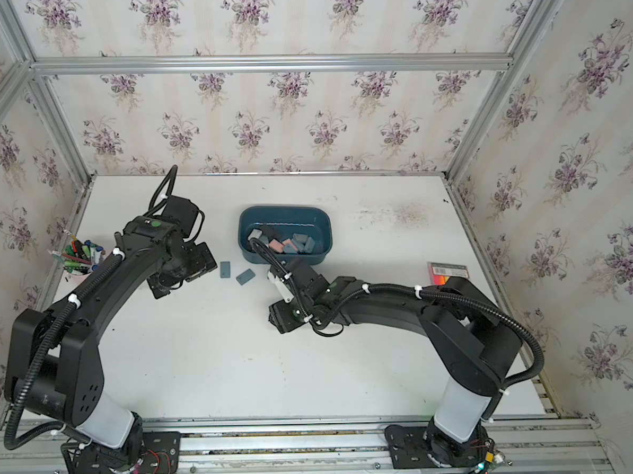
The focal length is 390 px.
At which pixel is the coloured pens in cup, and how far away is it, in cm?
(76, 255), 89.8 cm
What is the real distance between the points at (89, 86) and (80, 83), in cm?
2.3
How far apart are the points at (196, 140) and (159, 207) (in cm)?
50.4
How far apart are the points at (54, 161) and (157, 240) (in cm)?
69.0
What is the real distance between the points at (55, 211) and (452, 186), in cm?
122.3
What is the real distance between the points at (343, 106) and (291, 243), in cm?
42.0
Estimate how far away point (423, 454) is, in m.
0.735
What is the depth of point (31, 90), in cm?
97.0
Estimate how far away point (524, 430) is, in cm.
78.0
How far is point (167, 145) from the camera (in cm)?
117.4
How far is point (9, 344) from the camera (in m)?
0.439
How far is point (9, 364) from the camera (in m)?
0.441
